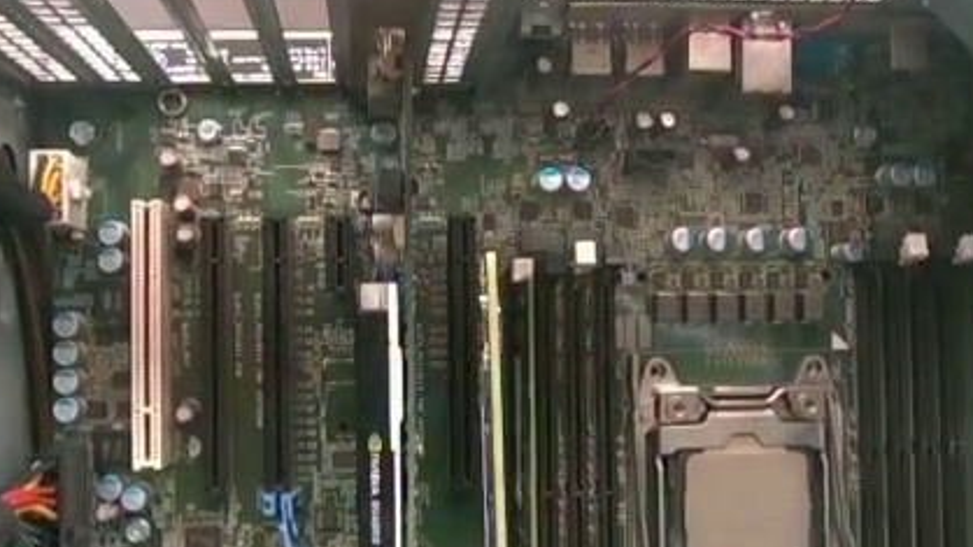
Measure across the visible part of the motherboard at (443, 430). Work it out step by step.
True size ≈ 30.7 cm
Endpoints: (74, 442), (970, 414)
Size in pixels = √((970 − 74)² + (442 − 414)²) = 896 px
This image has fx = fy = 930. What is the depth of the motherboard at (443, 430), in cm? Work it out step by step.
Distance = focal length × true size / size in pixels = 930 × 30.7 / 896 = 31.9 cm
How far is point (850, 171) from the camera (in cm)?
32.6
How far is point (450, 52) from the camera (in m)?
0.270
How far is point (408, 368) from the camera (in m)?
0.241
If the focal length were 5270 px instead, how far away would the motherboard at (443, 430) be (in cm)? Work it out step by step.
Distance = focal length × true size / size in pixels = 5270 × 30.7 / 896 = 180.6 cm
